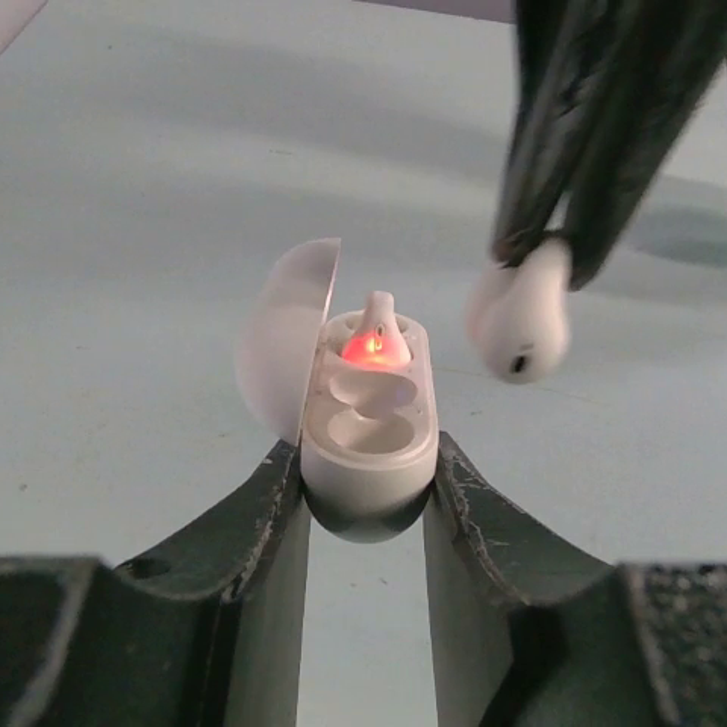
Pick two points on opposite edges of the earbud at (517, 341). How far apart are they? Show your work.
Real size ≈ 1.7 cm
Opposite edges: (516, 382), (519, 267)
Size in pixels = √((519 − 516)² + (382 − 267)²) = 115 px
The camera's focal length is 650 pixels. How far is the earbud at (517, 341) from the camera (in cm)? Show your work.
Distance = focal length × real size / size in pixels = 650 × 1.7 / 115 = 9.6 cm
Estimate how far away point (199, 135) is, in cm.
58.2
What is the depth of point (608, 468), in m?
0.424
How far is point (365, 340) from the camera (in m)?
0.132
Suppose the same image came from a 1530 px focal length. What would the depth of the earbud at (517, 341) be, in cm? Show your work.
Distance = focal length × real size / size in pixels = 1530 × 1.7 / 115 = 22.6 cm
